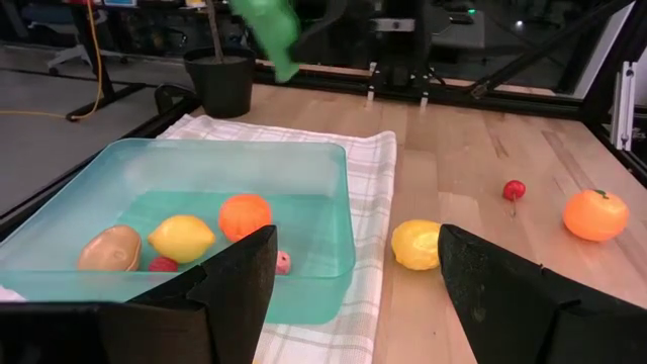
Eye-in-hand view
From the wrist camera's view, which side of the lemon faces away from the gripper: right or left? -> left
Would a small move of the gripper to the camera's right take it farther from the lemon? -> yes
